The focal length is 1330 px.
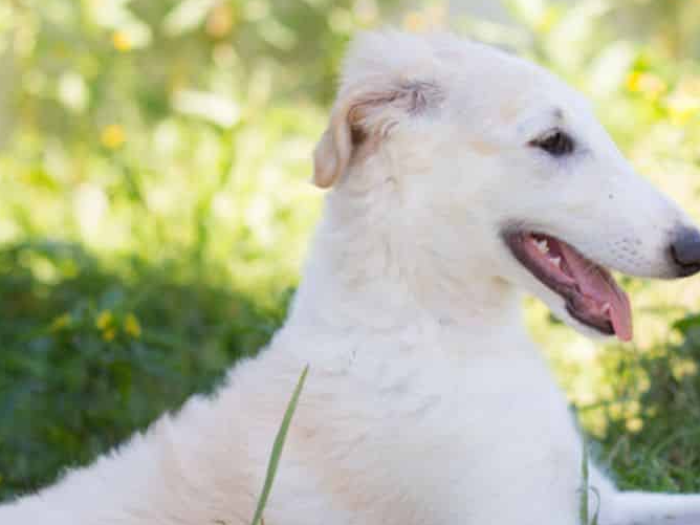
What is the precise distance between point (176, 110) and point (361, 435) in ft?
13.7

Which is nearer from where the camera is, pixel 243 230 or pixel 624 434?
pixel 624 434

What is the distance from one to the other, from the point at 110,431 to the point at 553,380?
4.95 ft

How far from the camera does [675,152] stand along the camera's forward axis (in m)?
4.15

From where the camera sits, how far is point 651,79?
3745 mm

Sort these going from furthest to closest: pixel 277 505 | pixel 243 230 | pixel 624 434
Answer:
pixel 243 230, pixel 624 434, pixel 277 505

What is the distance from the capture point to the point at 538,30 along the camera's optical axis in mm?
5937

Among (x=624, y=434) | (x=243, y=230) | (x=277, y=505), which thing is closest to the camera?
(x=277, y=505)

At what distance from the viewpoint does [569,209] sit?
2346mm

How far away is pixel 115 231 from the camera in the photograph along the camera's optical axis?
17.9 feet

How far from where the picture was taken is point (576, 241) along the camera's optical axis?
2351 mm

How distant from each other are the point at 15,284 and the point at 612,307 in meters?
2.68

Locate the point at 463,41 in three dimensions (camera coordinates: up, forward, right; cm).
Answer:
(43, 257, 22)

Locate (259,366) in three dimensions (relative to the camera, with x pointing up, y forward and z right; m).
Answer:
(-0.19, 2.49, -0.17)

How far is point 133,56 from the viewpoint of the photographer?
6.33m

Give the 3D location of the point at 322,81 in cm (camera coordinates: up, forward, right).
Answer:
(89, 656, -13)

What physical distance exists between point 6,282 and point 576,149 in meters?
2.69

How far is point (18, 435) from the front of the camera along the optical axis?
142 inches

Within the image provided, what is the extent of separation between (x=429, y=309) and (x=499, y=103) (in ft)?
1.30

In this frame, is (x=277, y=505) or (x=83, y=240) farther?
(x=83, y=240)

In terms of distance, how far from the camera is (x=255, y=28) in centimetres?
646

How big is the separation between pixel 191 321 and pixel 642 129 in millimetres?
2249
